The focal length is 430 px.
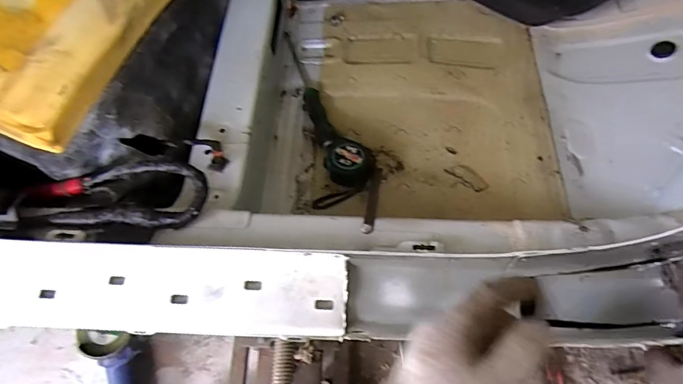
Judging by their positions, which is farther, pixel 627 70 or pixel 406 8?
pixel 406 8

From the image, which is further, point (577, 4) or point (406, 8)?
point (406, 8)

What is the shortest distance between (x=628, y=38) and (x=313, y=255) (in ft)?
2.059

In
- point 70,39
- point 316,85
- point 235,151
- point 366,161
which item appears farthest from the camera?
point 316,85

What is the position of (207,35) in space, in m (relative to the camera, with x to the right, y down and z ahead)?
(-0.209, -0.244, 0.678)

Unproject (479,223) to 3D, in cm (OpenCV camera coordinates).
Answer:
(15.8, 3.6, 49.7)

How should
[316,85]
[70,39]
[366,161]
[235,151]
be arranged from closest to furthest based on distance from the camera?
[70,39], [235,151], [366,161], [316,85]

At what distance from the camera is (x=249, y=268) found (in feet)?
1.545

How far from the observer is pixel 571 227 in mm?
488

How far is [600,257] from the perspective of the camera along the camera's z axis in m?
0.409

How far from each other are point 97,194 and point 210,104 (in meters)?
0.199

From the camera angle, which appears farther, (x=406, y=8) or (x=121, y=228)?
(x=406, y=8)

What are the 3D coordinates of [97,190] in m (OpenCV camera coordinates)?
(-0.287, -0.001, 0.513)

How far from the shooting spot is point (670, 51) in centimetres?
65.5

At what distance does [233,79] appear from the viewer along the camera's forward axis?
2.128ft

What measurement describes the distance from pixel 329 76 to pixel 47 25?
0.400 meters

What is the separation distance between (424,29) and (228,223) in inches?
19.91

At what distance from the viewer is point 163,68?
1.945ft

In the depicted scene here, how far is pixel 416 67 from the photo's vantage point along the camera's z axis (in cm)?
72.9

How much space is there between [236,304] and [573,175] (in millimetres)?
491

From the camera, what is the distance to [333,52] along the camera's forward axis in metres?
0.764

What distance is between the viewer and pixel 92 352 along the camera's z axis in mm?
777

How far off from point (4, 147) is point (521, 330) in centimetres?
56.0
